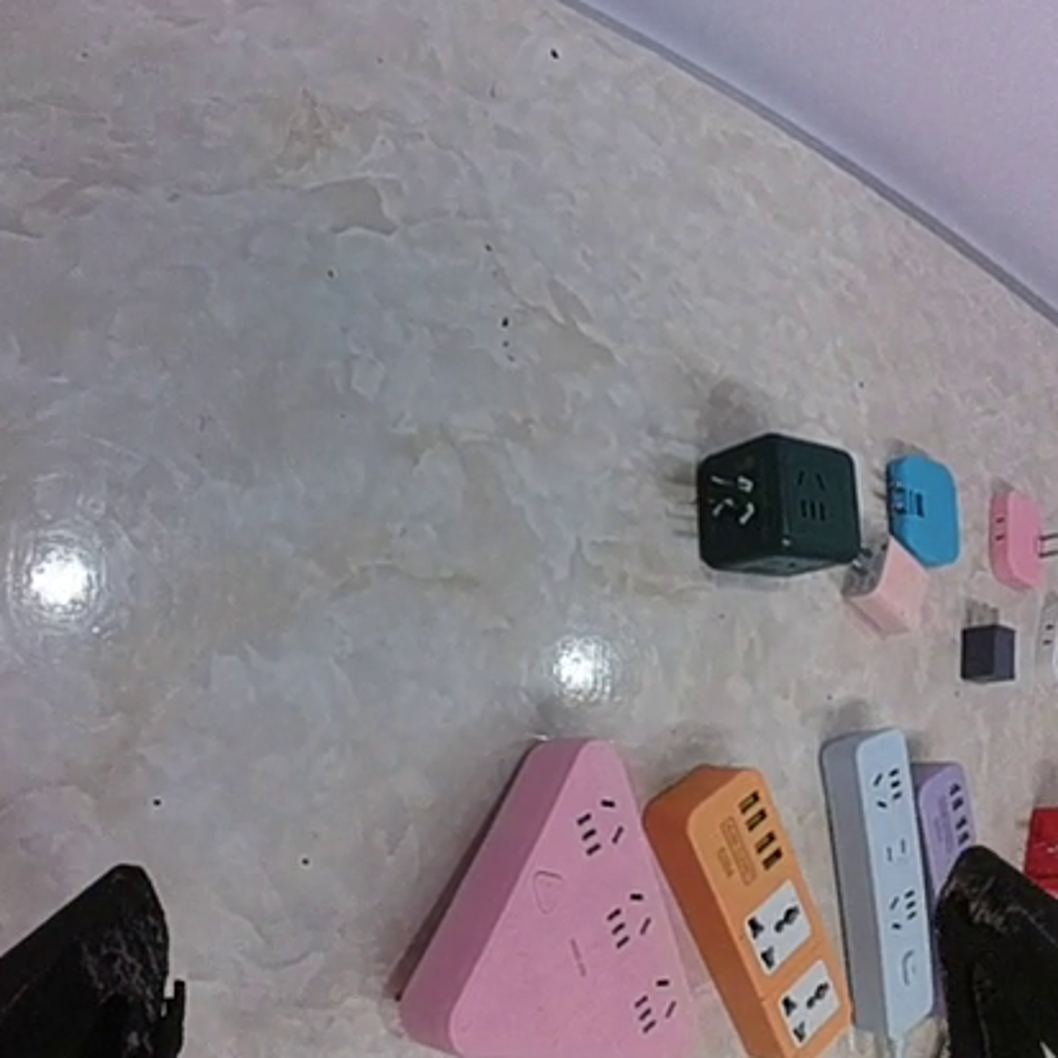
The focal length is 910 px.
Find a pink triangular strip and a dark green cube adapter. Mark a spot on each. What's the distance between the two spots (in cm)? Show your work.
Pink triangular strip: at (562, 933), depth ≈ 30.1 cm
Dark green cube adapter: at (780, 503), depth ≈ 38.9 cm
Offset across the image ≈ 18.2 cm
Depth offset = 38.9 − 30.1 = 8.8 cm
Distance = √(offset across the image² + depth offset²) = √(18.2² + 8.8²) = 20.2 cm
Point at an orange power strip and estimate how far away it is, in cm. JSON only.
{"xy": [746, 910], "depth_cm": 35.7}
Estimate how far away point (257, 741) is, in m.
0.302
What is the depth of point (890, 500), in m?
0.517
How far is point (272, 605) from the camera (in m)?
0.317
